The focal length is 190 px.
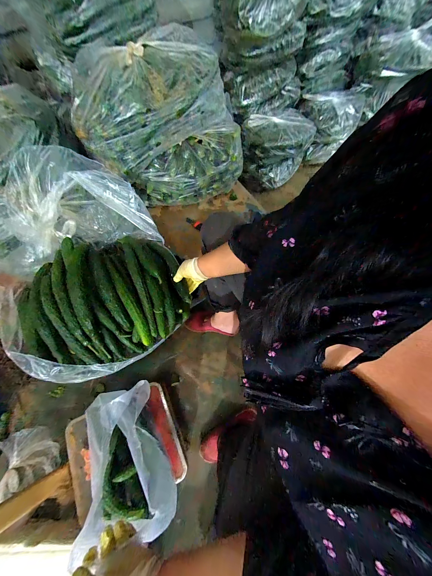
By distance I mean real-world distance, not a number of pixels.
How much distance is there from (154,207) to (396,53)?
1.454m

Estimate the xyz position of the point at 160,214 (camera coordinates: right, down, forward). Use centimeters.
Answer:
(-26.0, -33.9, 89.4)

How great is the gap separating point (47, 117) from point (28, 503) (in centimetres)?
111.2

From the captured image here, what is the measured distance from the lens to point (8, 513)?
51.2 cm

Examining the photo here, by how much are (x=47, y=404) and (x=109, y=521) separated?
48.7cm

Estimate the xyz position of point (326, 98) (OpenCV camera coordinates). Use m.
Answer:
(0.596, -1.023, 1.042)

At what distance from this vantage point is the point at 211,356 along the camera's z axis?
792 millimetres

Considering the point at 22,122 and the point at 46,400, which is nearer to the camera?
the point at 22,122

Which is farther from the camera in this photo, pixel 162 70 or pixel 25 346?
pixel 162 70

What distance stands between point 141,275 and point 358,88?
1.576 m

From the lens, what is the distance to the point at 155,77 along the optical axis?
1.852 ft

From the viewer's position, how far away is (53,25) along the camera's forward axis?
56.7 centimetres

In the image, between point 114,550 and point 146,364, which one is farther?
point 146,364

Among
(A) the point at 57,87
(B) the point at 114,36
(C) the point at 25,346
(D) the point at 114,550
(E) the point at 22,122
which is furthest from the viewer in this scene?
(A) the point at 57,87

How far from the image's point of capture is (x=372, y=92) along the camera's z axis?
3.491 ft

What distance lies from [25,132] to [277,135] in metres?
0.973

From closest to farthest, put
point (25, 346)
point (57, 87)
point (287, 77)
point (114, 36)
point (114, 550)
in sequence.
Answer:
point (114, 550), point (25, 346), point (114, 36), point (57, 87), point (287, 77)

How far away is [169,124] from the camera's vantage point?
2.046ft

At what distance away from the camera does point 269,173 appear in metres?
1.036

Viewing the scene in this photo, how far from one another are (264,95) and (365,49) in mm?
662

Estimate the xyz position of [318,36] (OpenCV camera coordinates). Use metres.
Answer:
(0.525, -1.292, 0.990)

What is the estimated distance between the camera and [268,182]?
1.060 m

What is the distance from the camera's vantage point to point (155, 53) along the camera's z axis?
1.883ft
